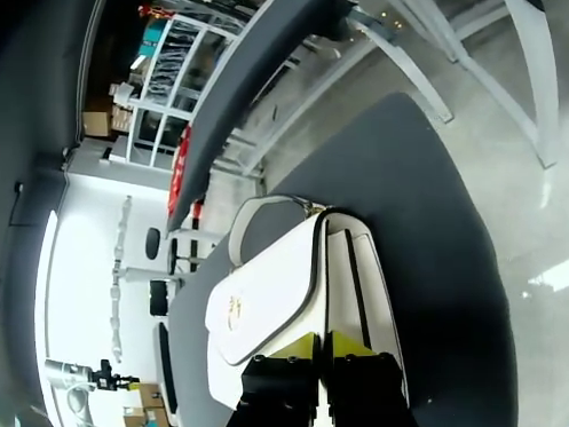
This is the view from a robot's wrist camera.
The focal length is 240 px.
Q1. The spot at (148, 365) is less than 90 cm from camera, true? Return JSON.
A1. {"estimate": false}

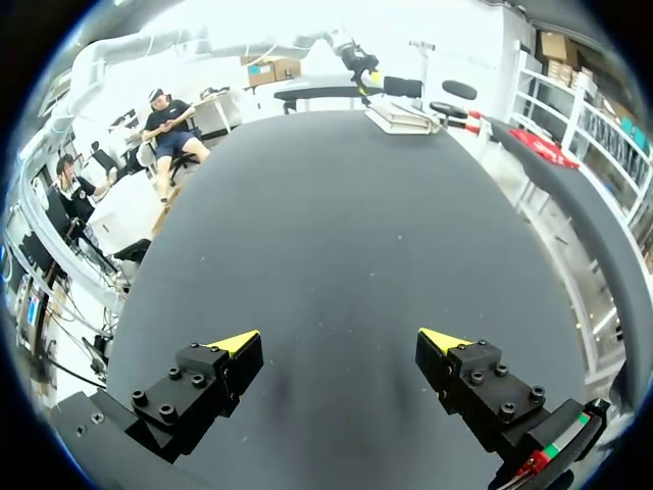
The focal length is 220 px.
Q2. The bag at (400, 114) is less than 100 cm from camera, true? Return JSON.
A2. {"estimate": true}

